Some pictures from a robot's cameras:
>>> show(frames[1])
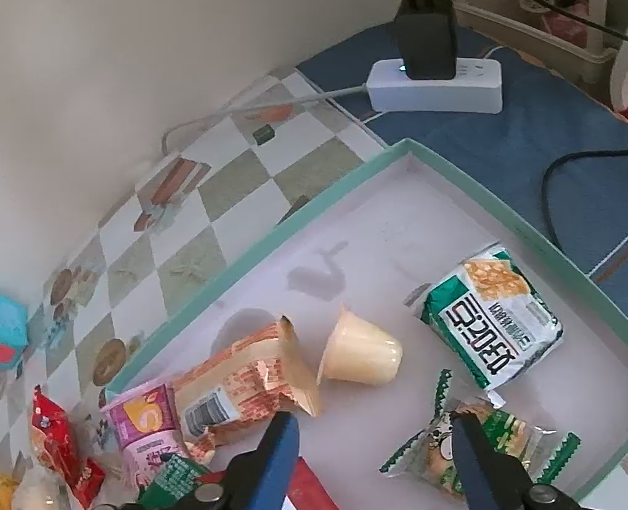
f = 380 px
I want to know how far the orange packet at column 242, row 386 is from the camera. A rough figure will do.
About 19 centimeters.

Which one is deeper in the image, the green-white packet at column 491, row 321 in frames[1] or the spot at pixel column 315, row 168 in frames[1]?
The spot at pixel column 315, row 168 in frames[1].

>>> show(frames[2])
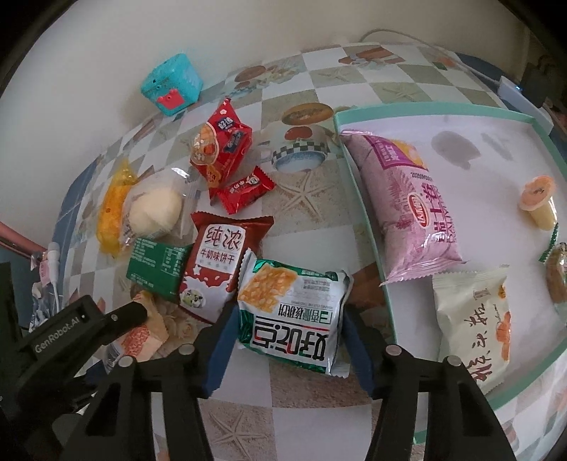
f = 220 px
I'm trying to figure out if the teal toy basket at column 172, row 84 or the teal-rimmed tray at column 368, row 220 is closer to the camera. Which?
The teal-rimmed tray.

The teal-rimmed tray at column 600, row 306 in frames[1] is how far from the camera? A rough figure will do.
About 16 centimeters.

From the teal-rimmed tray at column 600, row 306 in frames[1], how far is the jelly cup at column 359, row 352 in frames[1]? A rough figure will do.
About 13 centimeters.

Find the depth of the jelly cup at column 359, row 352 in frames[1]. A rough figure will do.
About 18 centimeters.

